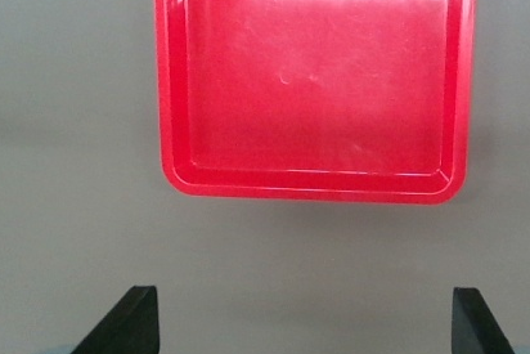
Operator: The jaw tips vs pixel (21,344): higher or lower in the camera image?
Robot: In the camera image, the jaw tips appear higher than pixel (21,344).
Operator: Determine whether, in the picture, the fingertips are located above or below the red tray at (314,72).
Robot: The fingertips appear below the red tray at (314,72) in the picture.
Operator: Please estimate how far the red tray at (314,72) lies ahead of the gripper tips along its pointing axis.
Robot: 42.4cm in the pointing direction.
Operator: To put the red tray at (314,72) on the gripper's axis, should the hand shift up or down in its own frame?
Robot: Go up.
